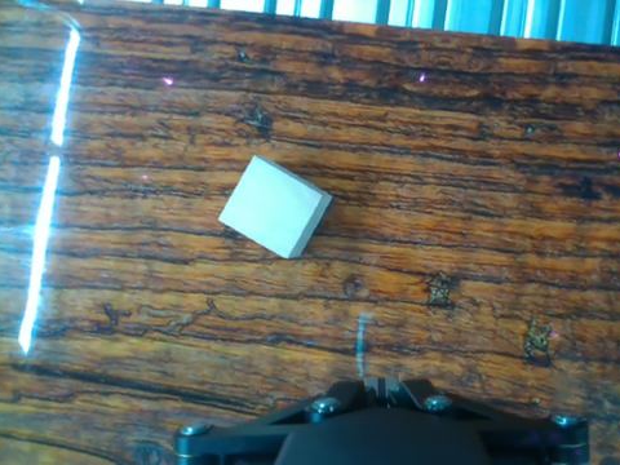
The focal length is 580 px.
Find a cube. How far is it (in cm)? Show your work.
Position in the image: (277, 206)
Opposite edges: (256, 242), (294, 175)
Apparent span = sqrt((294 - 256)^2 + (242 - 175)^2) = 77 px
Real span ≈ 4.9 cm
Distance = focal length * real span / apparent span = 580 * 4.9 / 77 = 36.9 cm
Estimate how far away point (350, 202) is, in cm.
41.5
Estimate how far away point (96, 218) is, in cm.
41.6
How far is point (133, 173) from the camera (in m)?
0.42
